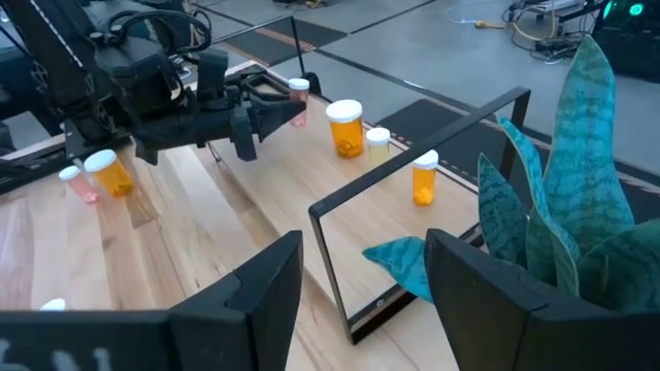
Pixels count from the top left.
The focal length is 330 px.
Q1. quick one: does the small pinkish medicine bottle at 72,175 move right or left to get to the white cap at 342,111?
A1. Right

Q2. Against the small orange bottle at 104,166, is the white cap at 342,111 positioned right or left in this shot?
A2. Right

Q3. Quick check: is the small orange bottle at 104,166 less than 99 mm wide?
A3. Yes

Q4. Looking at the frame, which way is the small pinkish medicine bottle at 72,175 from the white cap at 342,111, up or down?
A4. Down

